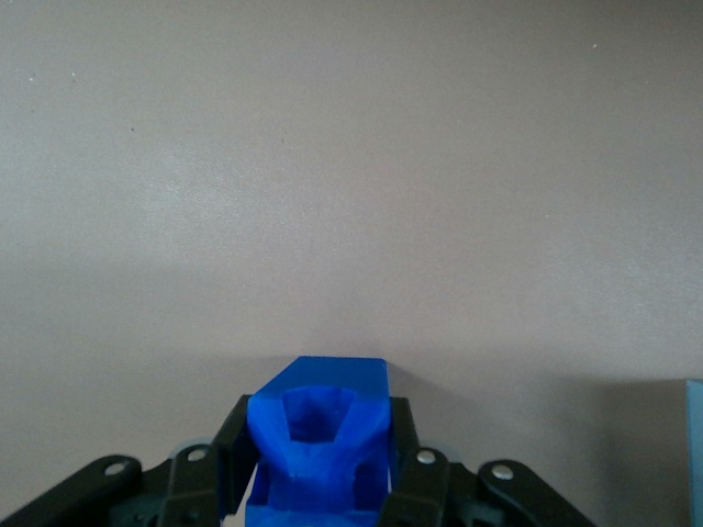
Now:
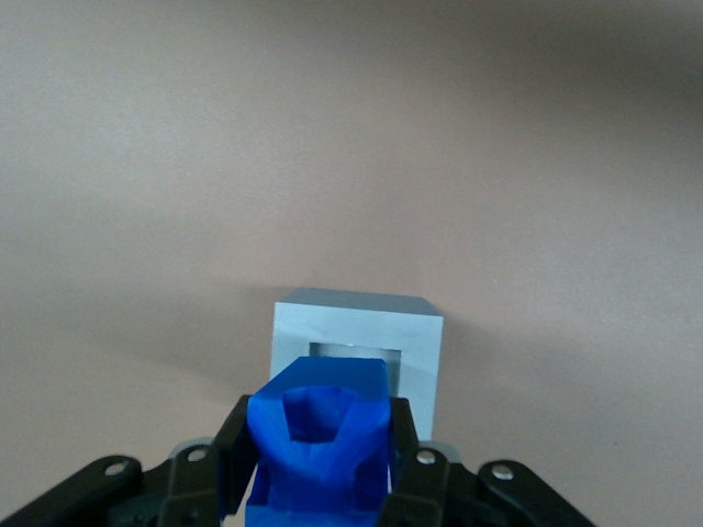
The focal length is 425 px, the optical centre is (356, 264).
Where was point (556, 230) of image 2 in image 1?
out of view
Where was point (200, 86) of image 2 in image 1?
[512, 105]
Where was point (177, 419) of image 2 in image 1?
out of view
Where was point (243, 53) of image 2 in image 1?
[569, 56]
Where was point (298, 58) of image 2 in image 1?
[649, 55]
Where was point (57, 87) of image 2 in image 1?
[311, 126]
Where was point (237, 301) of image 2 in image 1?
[595, 409]
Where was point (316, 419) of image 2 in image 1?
moved
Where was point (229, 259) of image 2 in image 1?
[576, 347]
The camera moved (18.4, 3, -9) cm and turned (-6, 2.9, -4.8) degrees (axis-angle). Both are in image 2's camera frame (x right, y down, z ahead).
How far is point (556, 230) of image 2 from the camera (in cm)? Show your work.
Same point in image 1: out of view, so can't triangulate
Depth by eye ~ 29.7 cm
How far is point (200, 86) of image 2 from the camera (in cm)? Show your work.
Same point in image 1: (512, 105)
Lens distortion: small
With the camera's turn undone = (512, 105) rotated by (6, -2.9, 4.8) degrees = (509, 69)
Shift in x = 509 - 200 = 309 px
Pixels from centre = 509 - 356 = 153 px
Depth = (focal length * move right - pixels from centre * move ahead) / shift = (425 * 18.4 - 153 * (-9)) / 309 = (7820 - (-1377)) / 309 = 9197 / 309 = 29.8 cm
